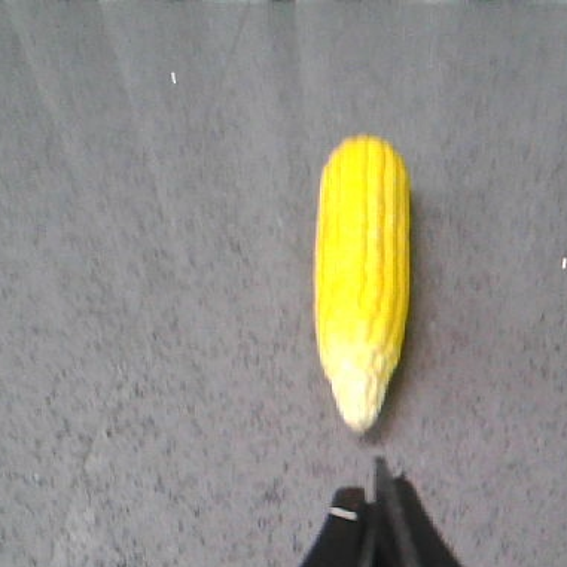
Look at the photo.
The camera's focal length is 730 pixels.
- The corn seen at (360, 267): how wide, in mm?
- Looks like 45 mm.
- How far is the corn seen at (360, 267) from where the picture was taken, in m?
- The camera is 0.343 m from the corn seen at (360, 267).
